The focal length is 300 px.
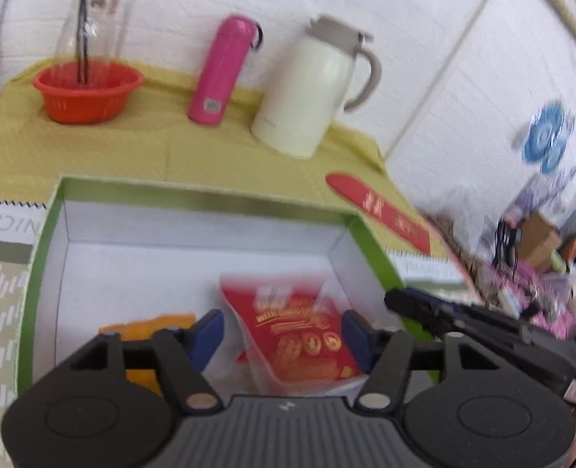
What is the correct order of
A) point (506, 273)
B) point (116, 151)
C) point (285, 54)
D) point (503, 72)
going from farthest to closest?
point (506, 273), point (503, 72), point (285, 54), point (116, 151)

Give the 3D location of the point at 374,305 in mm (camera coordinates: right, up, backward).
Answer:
(83, -69, -271)

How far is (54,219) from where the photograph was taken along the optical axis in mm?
153

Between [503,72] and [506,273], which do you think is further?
[506,273]

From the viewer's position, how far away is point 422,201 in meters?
0.890

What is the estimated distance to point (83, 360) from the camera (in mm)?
69

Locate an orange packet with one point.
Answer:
(149, 322)

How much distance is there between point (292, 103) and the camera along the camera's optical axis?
1.505ft

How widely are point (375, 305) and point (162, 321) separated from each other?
0.629 ft

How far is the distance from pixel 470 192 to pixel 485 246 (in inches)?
7.83

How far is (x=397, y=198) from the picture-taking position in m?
0.601

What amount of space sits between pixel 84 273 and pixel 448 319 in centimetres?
26.1

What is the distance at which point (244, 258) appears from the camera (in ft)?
0.917

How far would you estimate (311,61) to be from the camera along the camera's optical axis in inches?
16.42

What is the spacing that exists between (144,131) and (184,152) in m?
0.078

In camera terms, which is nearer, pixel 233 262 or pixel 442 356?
pixel 442 356

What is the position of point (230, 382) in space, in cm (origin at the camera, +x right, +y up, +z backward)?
(-4.0, -10.3, -18.4)

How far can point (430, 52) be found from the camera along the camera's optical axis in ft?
1.730
